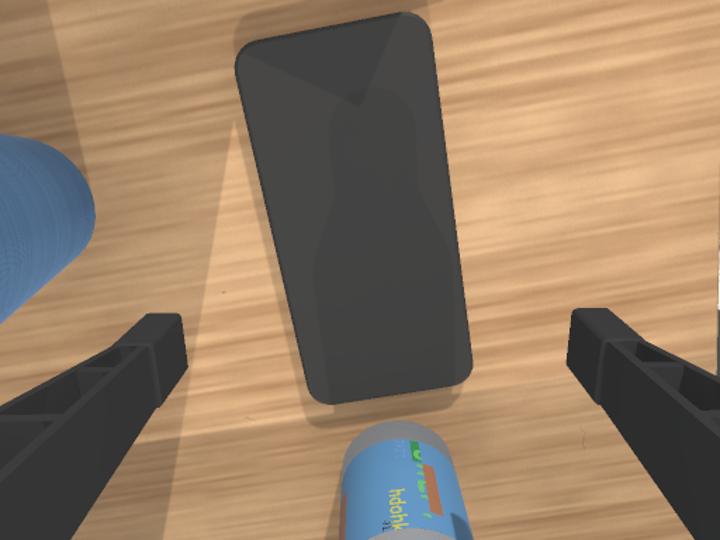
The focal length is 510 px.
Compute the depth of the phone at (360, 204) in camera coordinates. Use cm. 20.7 centimetres
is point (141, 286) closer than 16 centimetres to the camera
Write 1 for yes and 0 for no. 0
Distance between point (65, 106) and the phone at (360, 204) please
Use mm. 124 millimetres
